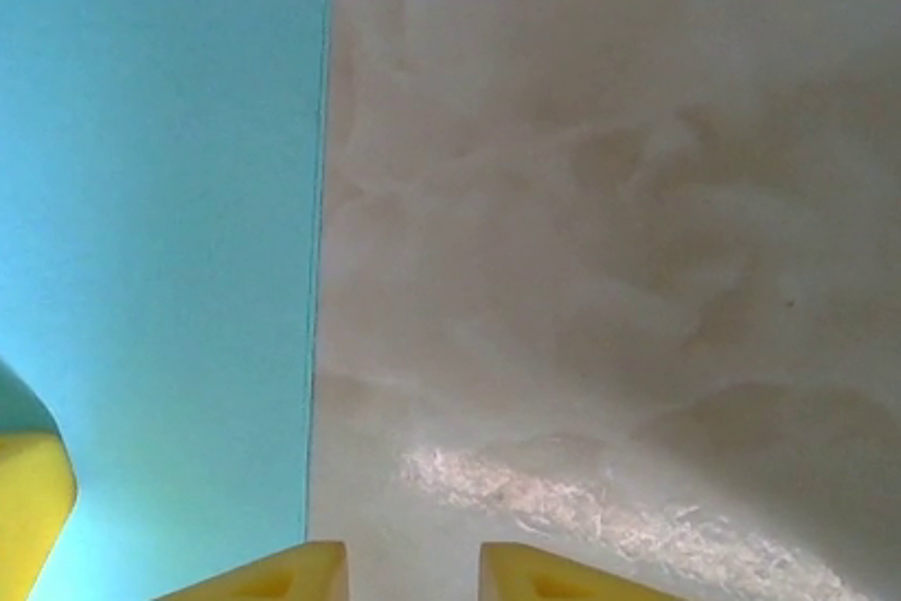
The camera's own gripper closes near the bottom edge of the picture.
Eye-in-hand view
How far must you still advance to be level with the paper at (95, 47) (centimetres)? Approximately 8cm
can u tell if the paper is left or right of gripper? Left
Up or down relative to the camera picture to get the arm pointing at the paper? Up
